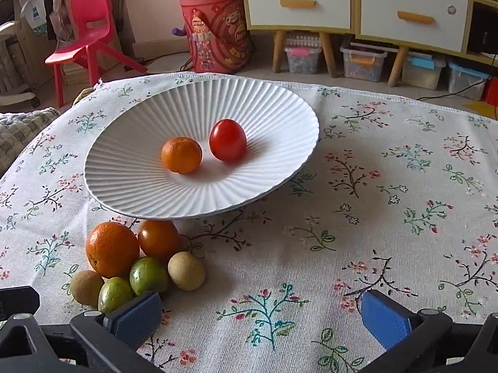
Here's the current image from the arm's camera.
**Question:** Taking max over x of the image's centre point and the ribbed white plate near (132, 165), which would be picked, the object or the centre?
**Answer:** The centre.

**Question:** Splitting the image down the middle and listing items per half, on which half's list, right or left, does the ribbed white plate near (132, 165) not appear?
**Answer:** Right.

